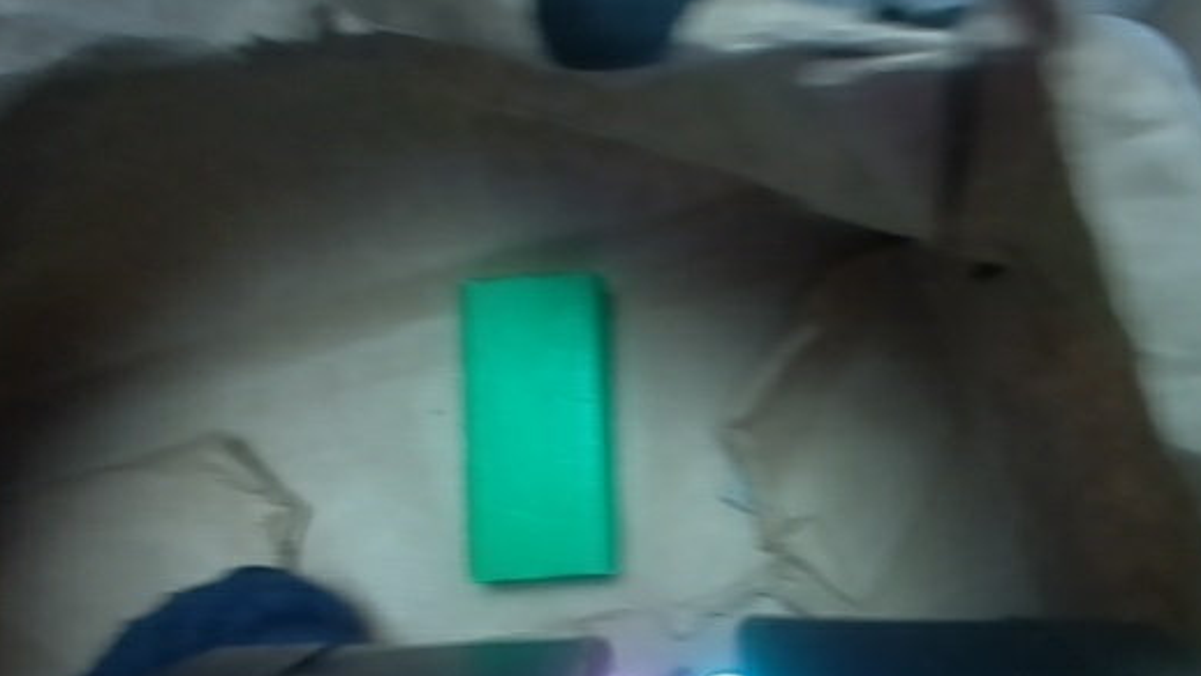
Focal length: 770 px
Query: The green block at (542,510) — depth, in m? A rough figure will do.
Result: approx. 0.16 metres
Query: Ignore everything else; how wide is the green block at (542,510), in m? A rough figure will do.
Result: approx. 0.03 metres
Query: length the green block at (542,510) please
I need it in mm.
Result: approx. 65 millimetres
